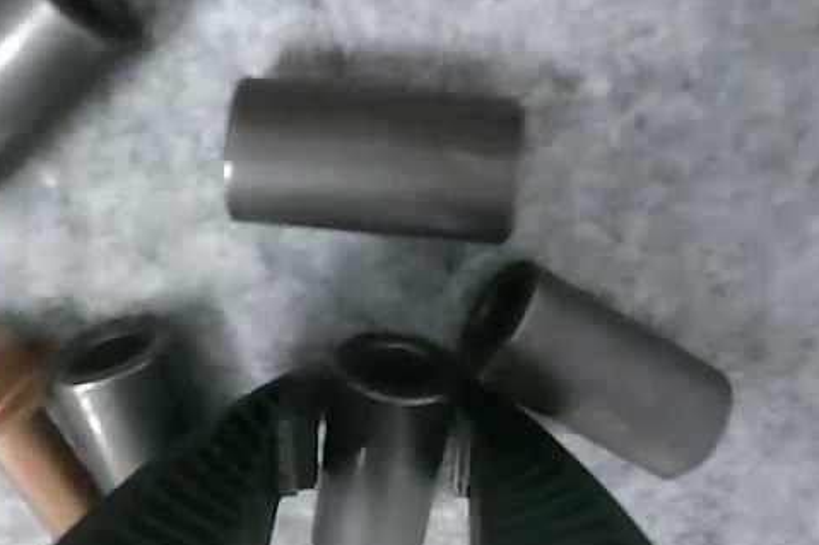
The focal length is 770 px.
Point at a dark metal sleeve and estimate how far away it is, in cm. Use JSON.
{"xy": [344, 158], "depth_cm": 8.9}
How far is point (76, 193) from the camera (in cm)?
10.8
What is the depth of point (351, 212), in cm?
9.2
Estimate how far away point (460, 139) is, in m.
0.089
